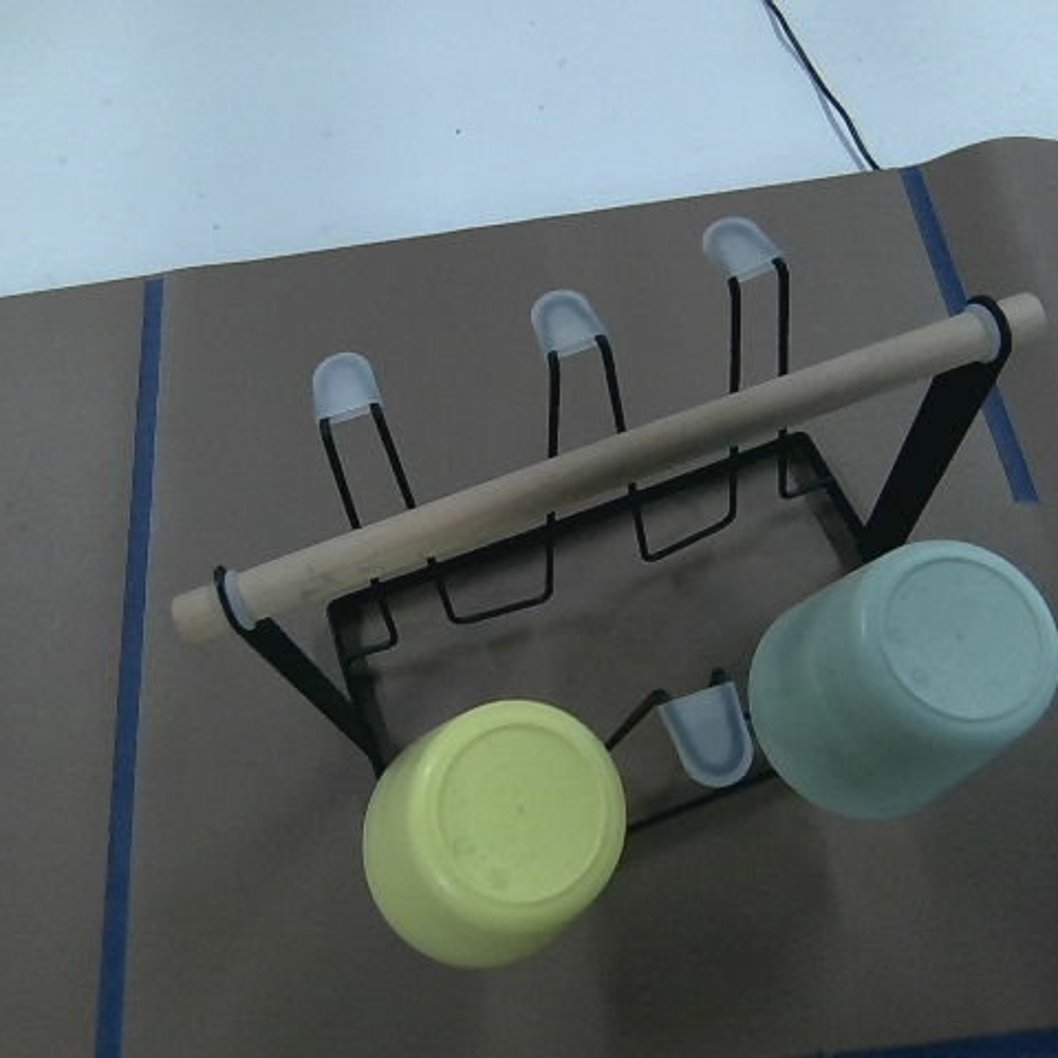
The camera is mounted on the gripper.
Question: Estimate the distance from the camera to the pale mint-green cup. Tell me briefly.
Answer: Roughly 27.5 centimetres.

Question: How far from the camera would you say the wooden rod is? Tell me briefly.
Answer: 27.8 centimetres or so.

Question: Measure how far the wooden rod @ (514, 501) and the pale mint-green cup @ (915, 666) are from each other. Tell me briefly.
Answer: Looks like 11.6 centimetres.

Question: 9 centimetres: is the pale mint-green cup wider than that?
Answer: Nope

Question: Give me the longest visible dimension of the pale mint-green cup. Answer in a sentence.
Answer: I'd guess 9.7 centimetres.

